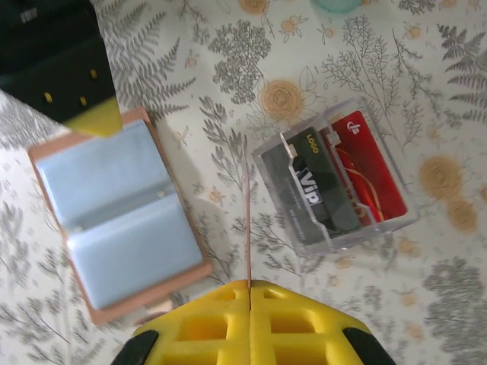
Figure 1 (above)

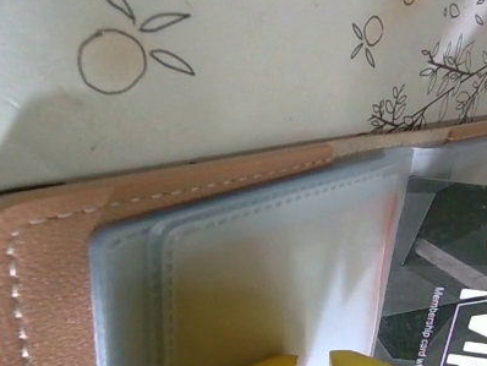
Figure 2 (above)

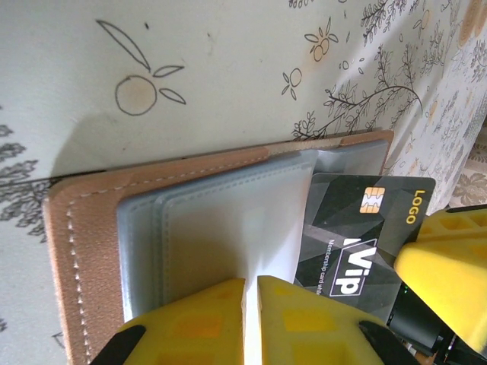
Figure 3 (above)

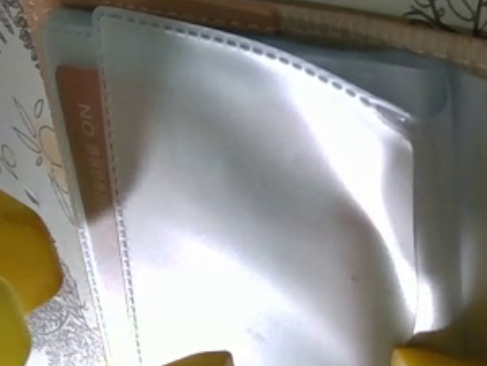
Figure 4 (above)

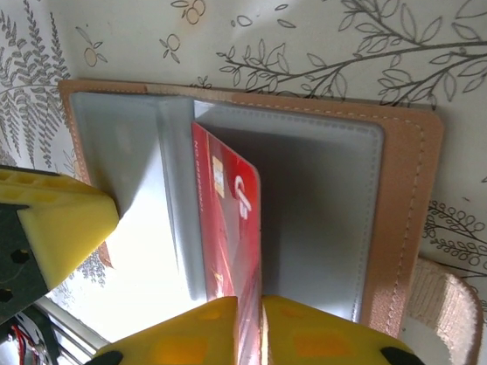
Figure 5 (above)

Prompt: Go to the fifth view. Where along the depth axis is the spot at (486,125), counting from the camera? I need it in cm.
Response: 7.5

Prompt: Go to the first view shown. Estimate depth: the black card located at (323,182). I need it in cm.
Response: 23.5

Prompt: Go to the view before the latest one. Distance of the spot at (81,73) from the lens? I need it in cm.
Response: 11.8

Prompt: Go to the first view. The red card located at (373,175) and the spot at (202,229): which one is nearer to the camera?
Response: red card located at (373,175)

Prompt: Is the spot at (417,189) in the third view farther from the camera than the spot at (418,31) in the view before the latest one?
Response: yes

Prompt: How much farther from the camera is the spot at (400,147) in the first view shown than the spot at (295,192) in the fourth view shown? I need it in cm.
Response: 19.7

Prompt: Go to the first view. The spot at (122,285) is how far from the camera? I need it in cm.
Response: 23.8

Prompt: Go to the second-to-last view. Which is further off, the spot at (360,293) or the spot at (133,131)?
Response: spot at (133,131)

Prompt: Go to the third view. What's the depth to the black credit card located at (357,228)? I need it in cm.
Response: 11.6

